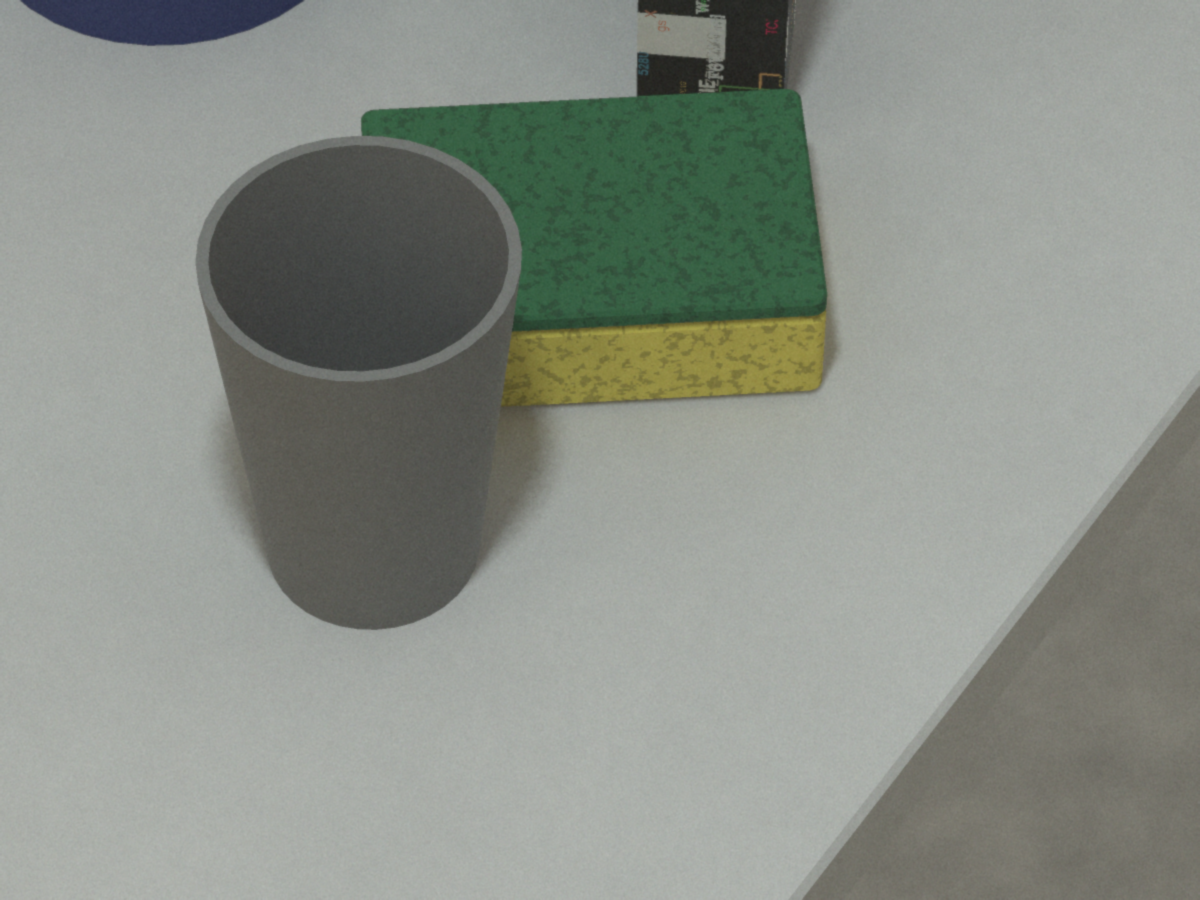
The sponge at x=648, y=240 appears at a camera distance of 1.25 meters.
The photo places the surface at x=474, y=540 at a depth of 1.22 meters.
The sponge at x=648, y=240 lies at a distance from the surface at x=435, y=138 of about 0.06 meters.
